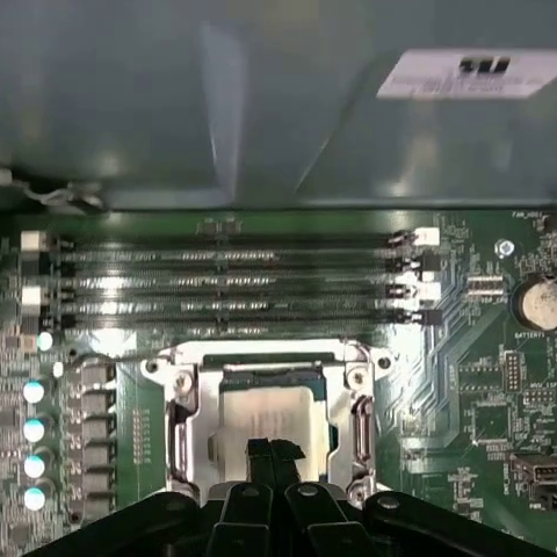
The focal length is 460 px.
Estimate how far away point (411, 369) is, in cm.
18.9
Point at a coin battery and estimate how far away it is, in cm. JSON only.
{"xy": [544, 305], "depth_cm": 18.5}
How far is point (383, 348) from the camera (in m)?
0.188
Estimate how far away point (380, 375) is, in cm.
18.7
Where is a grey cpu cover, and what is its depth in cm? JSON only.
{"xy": [190, 399], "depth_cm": 18.2}
